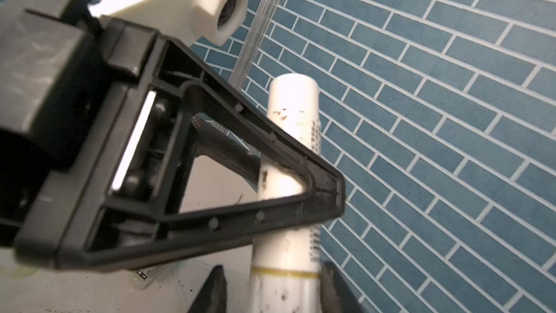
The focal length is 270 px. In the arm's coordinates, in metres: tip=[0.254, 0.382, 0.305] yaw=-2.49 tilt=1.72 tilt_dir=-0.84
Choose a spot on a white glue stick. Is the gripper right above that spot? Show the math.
White glue stick: at (284, 303)
Spot straight below the gripper: (266, 277)
Gap right in the image ≈ 0.004 m
Gap up in the image ≈ -0.011 m
Image right, in the arm's axes = (cos(yaw), sin(yaw)) = (cos(-2.49), sin(-2.49)) = (-0.795, -0.606)
Image up, in the arm's axes = (-sin(yaw), cos(yaw)) = (0.606, -0.795)
Move = gap right * image right + gap up * image up = 0.004 * (-0.795, -0.606) + (-0.011) * (0.606, -0.795) = (-0.010, 0.006) m
Goal = tip + move = (0.254, 0.382) + (-0.010, 0.006) = (0.244, 0.388) m
Distance to move = sqrt((-0.010)^2 + 0.006^2) = 0.012 m
Lined up (within 0.02 m)? 0.012 < 0.02, so yes
